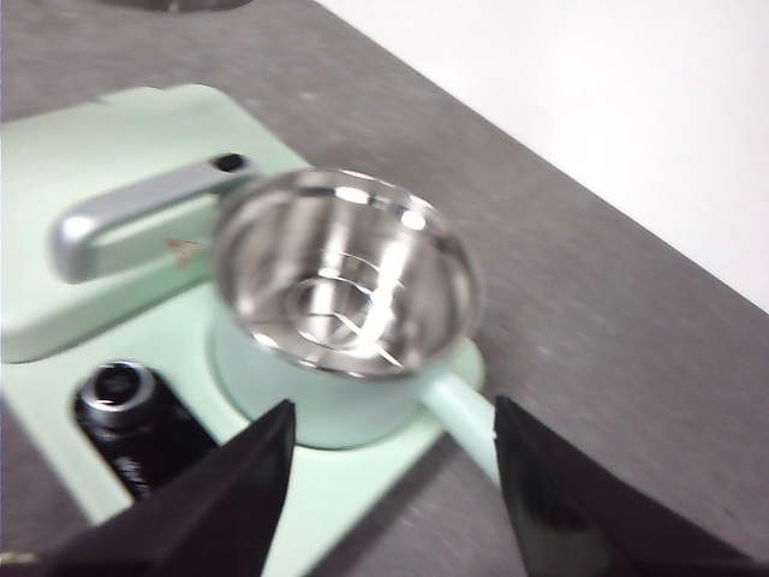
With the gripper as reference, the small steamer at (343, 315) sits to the left.
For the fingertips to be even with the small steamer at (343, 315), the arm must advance 8 in.
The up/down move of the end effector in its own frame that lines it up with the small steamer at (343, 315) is 3 in down.
